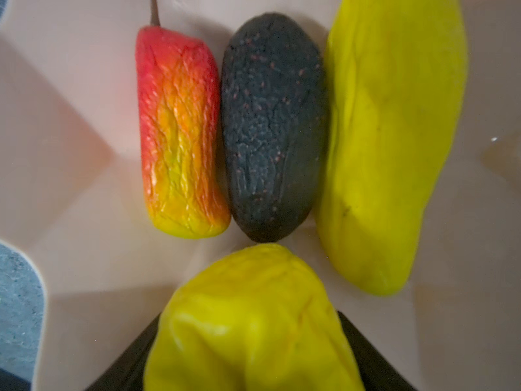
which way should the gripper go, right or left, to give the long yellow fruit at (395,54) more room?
left
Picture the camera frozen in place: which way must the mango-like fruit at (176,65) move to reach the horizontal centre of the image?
right
